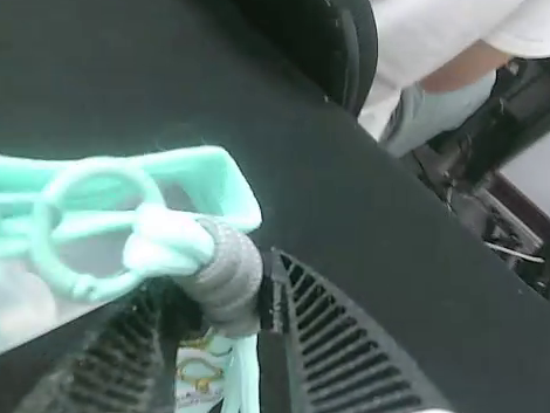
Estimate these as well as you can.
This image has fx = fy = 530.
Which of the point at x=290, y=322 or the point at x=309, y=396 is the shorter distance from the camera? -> point at x=309, y=396
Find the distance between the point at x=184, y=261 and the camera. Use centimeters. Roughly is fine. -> 11
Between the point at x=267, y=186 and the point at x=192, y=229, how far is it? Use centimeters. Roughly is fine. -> 28
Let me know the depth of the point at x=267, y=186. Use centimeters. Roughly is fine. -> 39
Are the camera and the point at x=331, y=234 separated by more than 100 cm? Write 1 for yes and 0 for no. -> 0
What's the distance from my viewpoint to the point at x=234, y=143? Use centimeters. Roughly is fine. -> 40
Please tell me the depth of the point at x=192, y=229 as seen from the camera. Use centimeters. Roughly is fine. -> 11
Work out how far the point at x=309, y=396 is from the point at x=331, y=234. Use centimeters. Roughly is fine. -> 30
